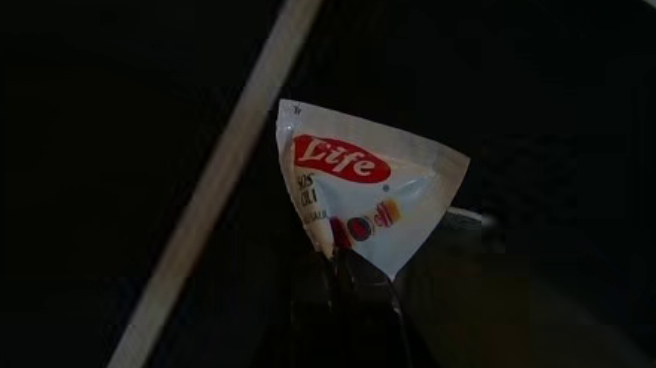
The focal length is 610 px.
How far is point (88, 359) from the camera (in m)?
0.543
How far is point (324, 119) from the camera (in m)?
0.125
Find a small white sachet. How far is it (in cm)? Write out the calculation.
Pixel: (366, 179)
Edges: (280, 164), (441, 220)
Size in pixels = √((441 − 280)² + (220 − 164)²) = 170 px
True size ≈ 3.3 cm
Distance from the camera = focal length × true size ÷ size in pixels = 610 × 3.3 ÷ 170 = 11.8 cm
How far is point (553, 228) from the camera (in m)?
0.619
